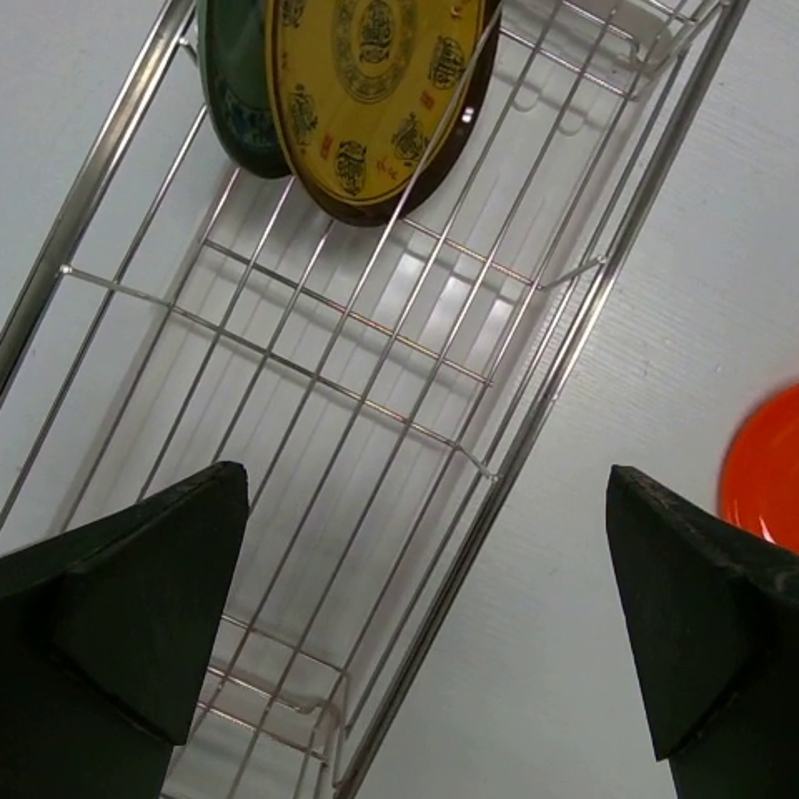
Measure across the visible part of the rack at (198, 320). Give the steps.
Actual size ≈ 17.6 cm
Edges: (66, 203), (535, 438)
Size in the image = √((535 - 66)² + (438 - 203)²) = 525 px
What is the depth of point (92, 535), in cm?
9.9
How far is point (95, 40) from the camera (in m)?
0.350
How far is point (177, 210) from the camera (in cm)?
34.8
